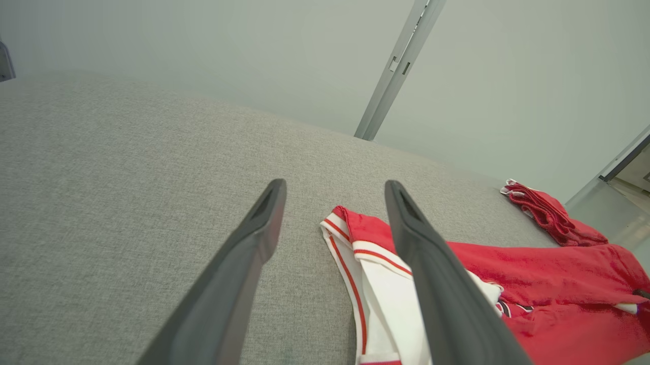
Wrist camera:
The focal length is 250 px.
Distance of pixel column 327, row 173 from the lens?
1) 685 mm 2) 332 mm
2) 332 mm
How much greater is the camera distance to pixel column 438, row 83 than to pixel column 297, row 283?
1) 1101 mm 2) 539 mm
2) 539 mm
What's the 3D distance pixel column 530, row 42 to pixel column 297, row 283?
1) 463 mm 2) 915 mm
2) 915 mm
